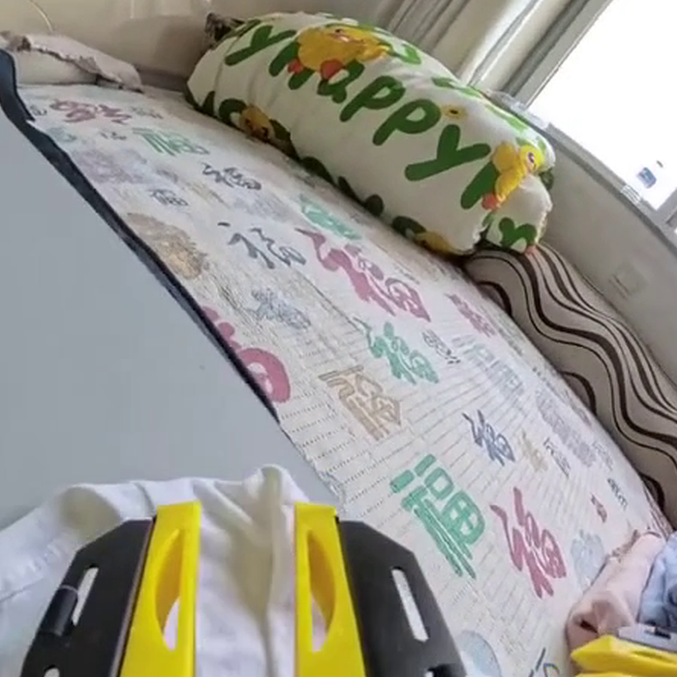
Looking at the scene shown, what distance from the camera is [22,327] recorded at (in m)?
0.268

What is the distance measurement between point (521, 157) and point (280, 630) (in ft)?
4.136

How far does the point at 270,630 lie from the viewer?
0.184 metres

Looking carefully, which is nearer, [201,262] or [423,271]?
[201,262]

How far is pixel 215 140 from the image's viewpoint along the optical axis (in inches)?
42.15

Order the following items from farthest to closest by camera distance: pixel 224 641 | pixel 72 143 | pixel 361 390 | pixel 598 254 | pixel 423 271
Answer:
pixel 598 254
pixel 423 271
pixel 72 143
pixel 361 390
pixel 224 641

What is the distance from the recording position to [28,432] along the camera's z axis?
0.675 feet

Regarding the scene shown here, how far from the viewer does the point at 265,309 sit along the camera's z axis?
48.2 cm

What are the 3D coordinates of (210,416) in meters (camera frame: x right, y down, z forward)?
(-0.091, 0.053, 0.297)

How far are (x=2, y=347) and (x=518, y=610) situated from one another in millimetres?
495

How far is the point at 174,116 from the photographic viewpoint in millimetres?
1138

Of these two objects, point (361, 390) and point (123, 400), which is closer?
point (123, 400)

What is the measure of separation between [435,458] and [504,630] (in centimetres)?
18.6

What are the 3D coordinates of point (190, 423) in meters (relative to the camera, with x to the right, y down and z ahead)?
(-0.101, 0.056, 0.281)

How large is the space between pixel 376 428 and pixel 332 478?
0.104 meters

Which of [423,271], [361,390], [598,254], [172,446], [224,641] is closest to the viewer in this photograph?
[224,641]

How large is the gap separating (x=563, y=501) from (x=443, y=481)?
296 mm

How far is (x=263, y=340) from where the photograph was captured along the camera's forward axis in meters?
0.435

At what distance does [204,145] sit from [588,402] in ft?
3.917

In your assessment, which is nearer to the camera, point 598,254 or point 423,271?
point 423,271

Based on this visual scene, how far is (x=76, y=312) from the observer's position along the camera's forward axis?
1.021 ft

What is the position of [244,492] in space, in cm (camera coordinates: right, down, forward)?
(-5.6, 9.1, 24.2)

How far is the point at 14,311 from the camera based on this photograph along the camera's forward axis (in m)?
0.278
